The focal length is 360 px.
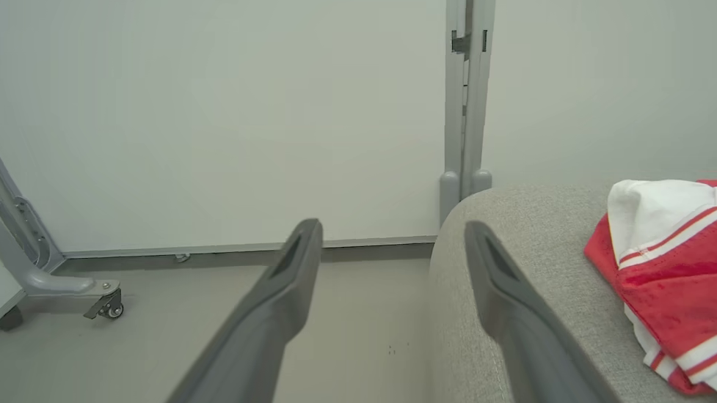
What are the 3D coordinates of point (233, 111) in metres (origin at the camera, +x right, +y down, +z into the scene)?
(-0.242, -0.174, 0.708)

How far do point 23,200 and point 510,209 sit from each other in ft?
3.413

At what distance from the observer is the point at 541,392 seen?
0.060 m

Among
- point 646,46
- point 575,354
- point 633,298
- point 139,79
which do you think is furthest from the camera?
point 139,79

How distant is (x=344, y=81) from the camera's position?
66.4 cm

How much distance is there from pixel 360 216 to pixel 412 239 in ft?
0.434

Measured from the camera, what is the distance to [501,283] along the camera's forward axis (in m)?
0.082

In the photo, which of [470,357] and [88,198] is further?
[88,198]

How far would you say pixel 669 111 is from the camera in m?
0.633

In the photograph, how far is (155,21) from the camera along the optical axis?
635 mm

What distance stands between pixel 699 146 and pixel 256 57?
2.870 feet

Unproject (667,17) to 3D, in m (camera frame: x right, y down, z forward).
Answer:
(0.522, -0.312, 0.559)

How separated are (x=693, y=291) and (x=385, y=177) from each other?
58.6cm

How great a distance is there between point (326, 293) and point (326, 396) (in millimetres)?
239

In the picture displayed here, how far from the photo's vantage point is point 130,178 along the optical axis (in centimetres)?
79.7

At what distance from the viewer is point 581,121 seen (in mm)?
660

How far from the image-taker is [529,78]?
63.1cm

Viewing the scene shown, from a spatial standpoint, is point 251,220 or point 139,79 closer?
point 139,79

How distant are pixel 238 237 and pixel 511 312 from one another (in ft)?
2.771

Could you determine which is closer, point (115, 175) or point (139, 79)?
point (139, 79)

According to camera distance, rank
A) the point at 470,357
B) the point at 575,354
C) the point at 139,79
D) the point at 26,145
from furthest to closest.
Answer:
the point at 26,145, the point at 139,79, the point at 470,357, the point at 575,354

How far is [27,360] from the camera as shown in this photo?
73.4 centimetres

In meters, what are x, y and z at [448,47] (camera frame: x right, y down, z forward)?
(0.159, -0.271, 0.622)
